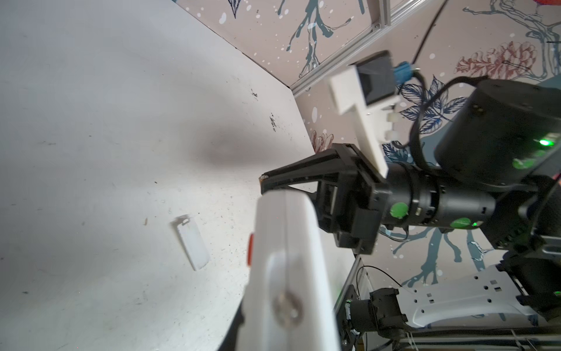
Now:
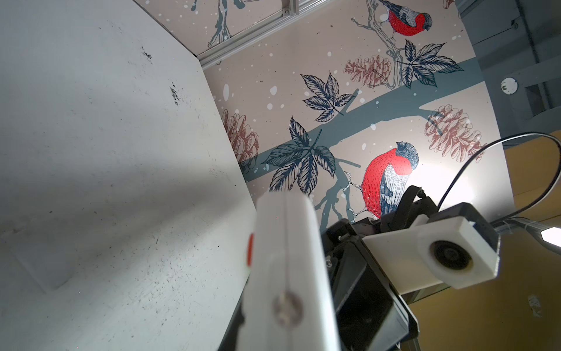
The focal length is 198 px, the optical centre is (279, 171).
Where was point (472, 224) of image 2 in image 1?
moved
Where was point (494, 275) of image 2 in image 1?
moved
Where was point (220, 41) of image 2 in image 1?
[309, 70]
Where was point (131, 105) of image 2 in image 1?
[243, 135]
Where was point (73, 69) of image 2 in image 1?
[212, 113]
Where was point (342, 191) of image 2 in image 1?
hidden
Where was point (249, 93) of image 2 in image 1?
[336, 113]
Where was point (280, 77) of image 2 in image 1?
hidden
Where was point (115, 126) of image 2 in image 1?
[234, 152]
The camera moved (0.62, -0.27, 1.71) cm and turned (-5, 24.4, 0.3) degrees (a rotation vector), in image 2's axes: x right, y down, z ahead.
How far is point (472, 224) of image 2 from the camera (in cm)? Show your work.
Same point in image 1: it moved, so can't triangulate
Estimated depth ~ 12.7 cm
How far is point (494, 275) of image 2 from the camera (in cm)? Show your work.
Same point in image 1: it moved, so can't triangulate
Estimated depth ~ 11.8 cm
